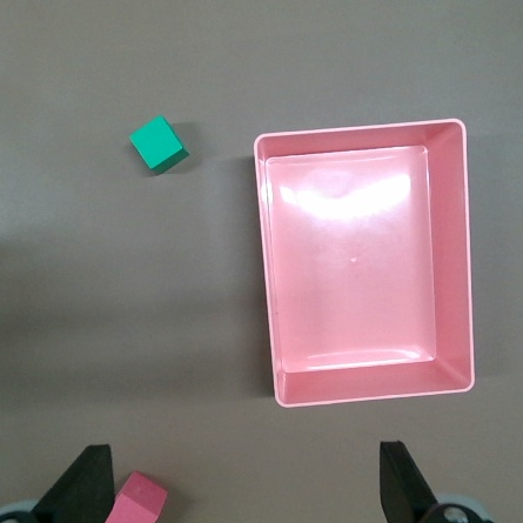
### At what distance from the camera does the green cube appear? I need it in m.
0.557 m, roughly.

### In this image, is the green cube narrower than 0.1 m?
Yes

### How far off is the pink tray from whoever took this picture? I need it in m.
Roughly 0.557 m.

